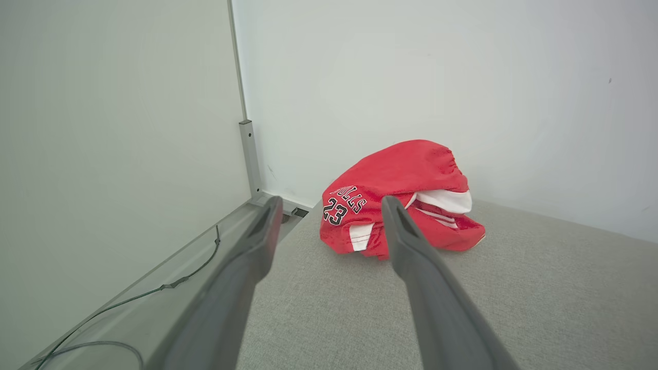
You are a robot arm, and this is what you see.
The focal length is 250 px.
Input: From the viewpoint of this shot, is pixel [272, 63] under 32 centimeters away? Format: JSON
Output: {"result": false}
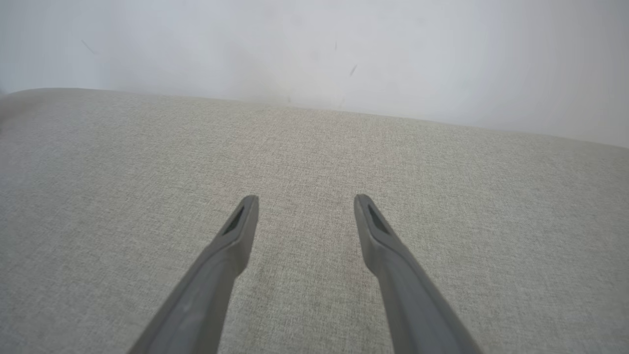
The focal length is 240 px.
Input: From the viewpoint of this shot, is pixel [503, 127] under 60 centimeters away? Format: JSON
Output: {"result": true}
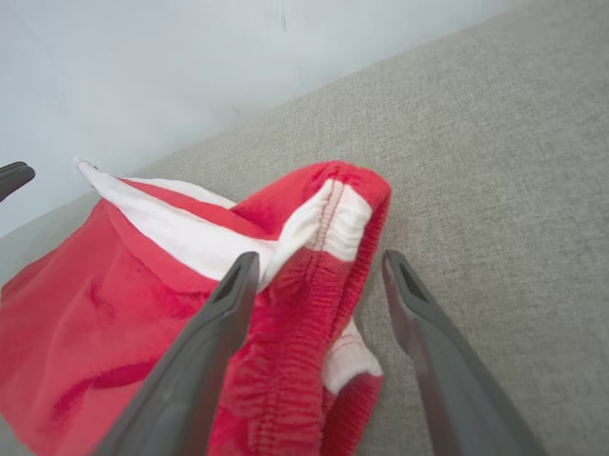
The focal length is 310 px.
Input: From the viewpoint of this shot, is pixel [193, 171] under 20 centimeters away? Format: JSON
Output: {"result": false}
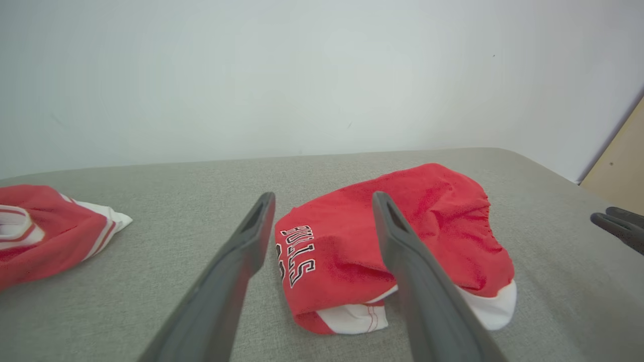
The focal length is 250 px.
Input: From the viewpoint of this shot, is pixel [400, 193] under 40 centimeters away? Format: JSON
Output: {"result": true}
